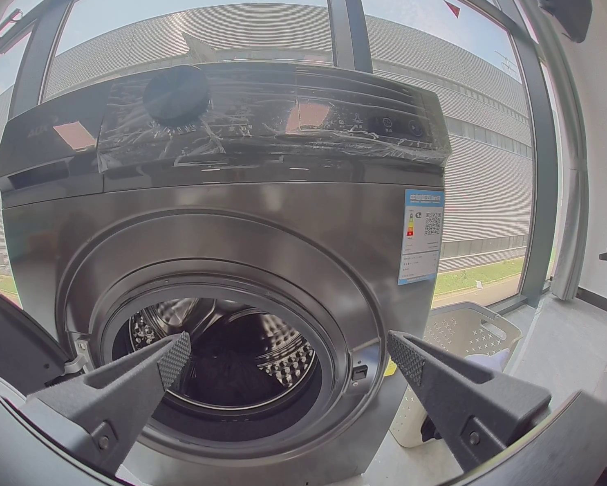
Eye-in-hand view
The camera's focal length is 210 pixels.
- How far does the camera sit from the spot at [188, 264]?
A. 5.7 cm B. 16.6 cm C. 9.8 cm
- B
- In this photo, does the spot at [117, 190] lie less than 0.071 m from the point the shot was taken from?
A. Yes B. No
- B
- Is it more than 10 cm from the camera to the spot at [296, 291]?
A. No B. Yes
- B
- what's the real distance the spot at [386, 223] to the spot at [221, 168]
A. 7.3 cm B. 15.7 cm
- B
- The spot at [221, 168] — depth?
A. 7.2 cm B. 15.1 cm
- B
